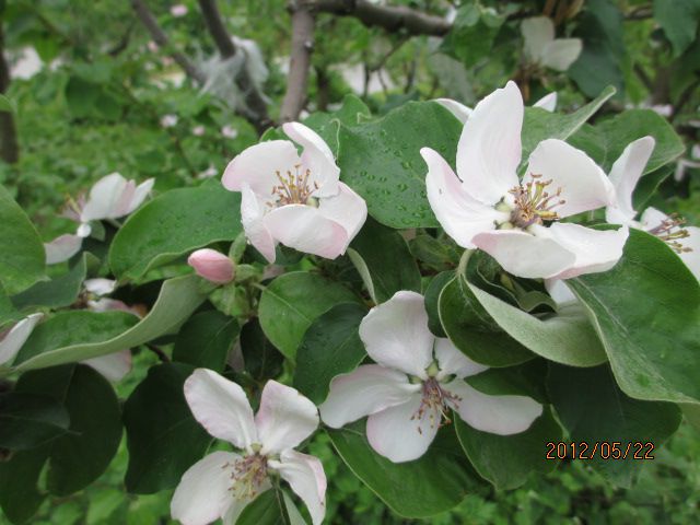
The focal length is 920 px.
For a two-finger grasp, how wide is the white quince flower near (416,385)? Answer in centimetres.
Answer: Approximately 4.9 centimetres.
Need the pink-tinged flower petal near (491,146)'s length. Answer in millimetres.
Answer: Approximately 28 millimetres.
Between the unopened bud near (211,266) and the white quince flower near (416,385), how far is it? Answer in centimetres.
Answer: The distance is about 6.0 centimetres.
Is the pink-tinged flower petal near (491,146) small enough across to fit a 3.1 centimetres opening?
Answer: yep
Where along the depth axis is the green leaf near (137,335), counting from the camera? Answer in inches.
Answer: It's about 8.7 inches away.
